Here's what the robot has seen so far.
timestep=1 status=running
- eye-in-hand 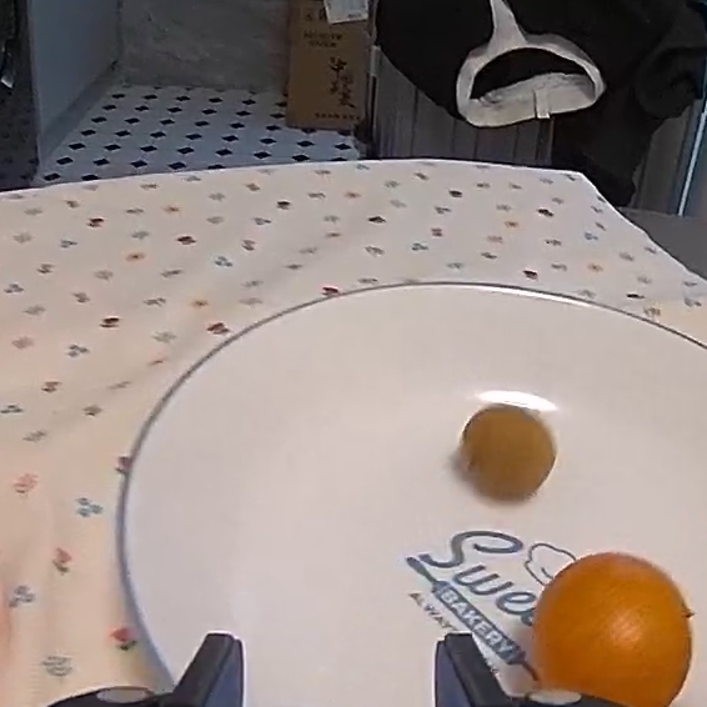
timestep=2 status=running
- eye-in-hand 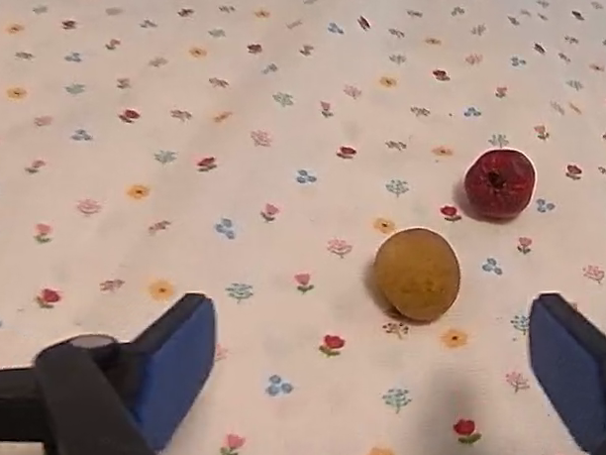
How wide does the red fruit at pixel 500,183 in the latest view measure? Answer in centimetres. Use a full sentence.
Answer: The red fruit at pixel 500,183 in the latest view is approximately 2.5 cm in width.
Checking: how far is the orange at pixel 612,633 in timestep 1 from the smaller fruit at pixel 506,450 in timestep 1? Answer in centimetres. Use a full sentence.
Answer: The straight-line distance between the orange at pixel 612,633 in timestep 1 and the smaller fruit at pixel 506,450 in timestep 1 is 8.0 cm.
